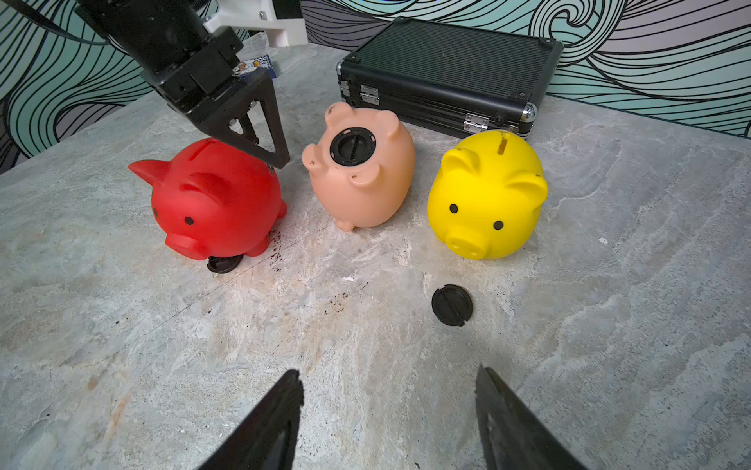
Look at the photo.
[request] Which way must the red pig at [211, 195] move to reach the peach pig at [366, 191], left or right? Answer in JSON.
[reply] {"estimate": "right"}
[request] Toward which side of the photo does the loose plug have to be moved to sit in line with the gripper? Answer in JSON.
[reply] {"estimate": "left"}
